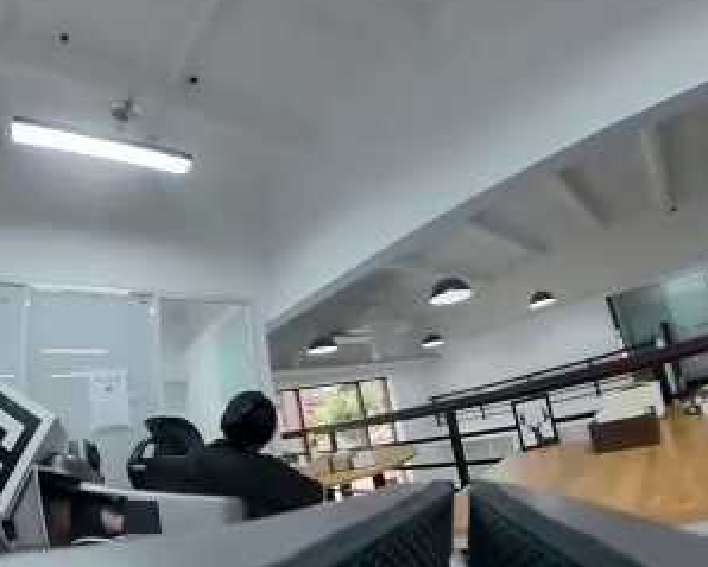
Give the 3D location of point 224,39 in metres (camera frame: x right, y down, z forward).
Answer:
(-1.091, -1.876, 2.586)

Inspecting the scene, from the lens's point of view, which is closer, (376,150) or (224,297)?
(376,150)

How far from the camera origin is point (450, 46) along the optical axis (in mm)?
2423

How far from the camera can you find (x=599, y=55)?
5.060 ft

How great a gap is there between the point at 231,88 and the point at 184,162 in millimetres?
949

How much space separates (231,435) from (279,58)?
279.4 centimetres

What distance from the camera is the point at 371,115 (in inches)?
119.14

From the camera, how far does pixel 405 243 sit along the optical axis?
8.541 feet

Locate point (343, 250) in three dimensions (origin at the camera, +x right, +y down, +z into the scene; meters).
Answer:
(-0.094, -0.279, 3.075)

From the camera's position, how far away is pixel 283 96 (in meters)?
3.134

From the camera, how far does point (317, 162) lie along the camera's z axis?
3633 millimetres

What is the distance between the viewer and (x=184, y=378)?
3.348m

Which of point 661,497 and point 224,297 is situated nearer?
point 661,497

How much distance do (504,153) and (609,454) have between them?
1.754 m

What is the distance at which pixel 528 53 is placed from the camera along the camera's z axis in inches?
75.56

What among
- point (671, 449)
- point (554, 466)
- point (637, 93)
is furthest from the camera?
point (637, 93)

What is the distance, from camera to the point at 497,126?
6.641 feet

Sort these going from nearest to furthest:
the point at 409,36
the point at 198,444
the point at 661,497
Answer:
the point at 661,497 → the point at 198,444 → the point at 409,36

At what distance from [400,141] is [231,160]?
1879 millimetres

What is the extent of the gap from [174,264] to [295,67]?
2.165 metres

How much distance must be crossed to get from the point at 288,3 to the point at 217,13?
52.8 centimetres

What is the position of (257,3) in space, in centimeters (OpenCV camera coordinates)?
(-80.8, -202.8, 235.8)

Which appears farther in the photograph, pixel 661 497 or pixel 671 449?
pixel 671 449
